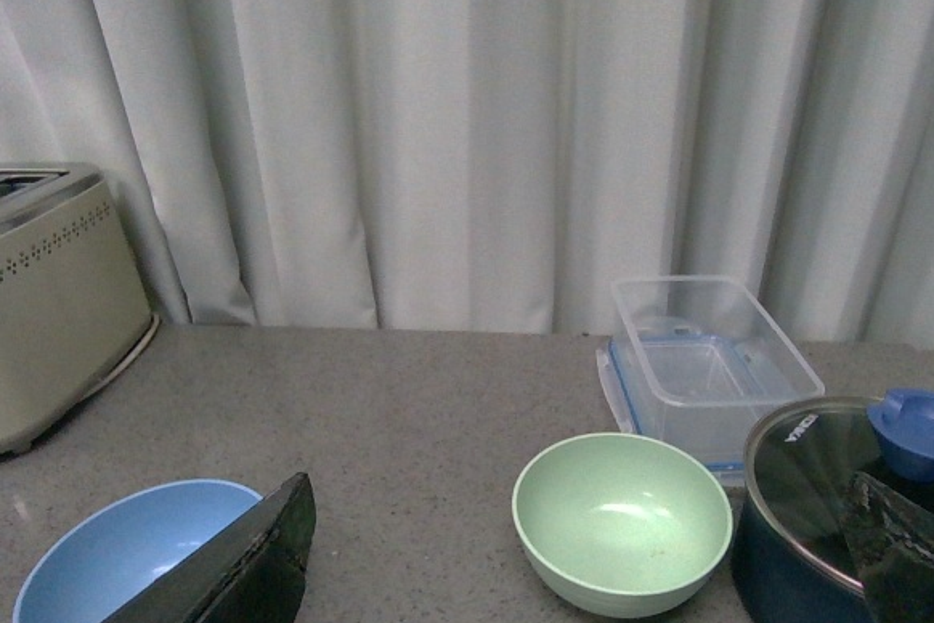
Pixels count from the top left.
To put the green bowl at [621, 517] at the image centre by sliding the object itself, should it move right or left?
[A] left
[B] right
Answer:
[A] left
Suppose the green bowl at [621, 517] and a cup placed at the exact middle of the image trade positions. Which way does the cup travel, left or right?
[A] left
[B] right
Answer:
[B] right
